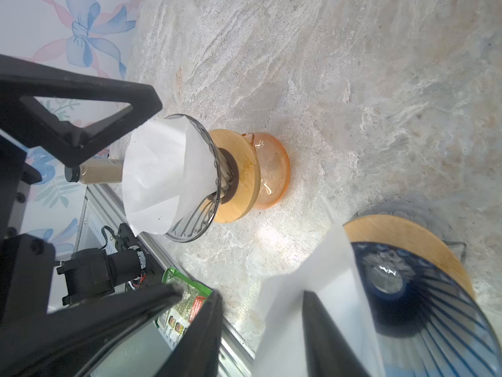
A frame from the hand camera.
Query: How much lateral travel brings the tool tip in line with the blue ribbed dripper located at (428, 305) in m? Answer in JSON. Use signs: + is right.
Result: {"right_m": 0.11}
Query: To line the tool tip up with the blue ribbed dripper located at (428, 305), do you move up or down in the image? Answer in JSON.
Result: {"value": "down"}
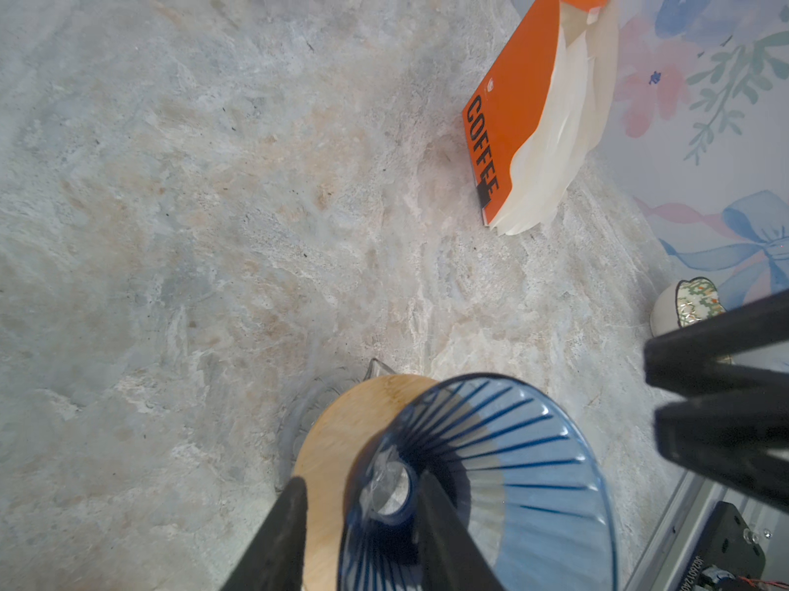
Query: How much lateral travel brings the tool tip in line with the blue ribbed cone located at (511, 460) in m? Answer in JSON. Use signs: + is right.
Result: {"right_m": 0.06}
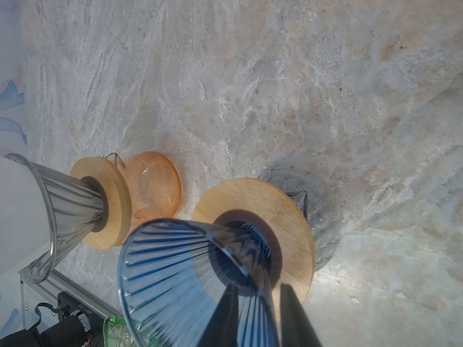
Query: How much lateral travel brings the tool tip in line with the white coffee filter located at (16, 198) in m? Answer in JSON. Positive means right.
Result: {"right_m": -0.18}
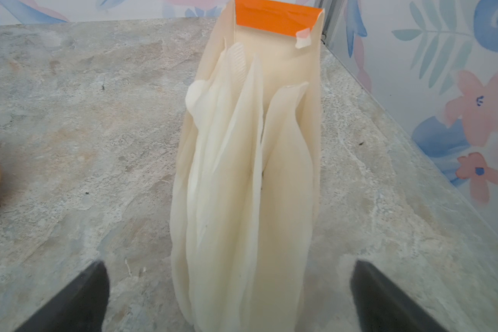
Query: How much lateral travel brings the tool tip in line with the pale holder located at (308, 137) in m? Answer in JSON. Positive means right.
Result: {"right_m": 0.04}
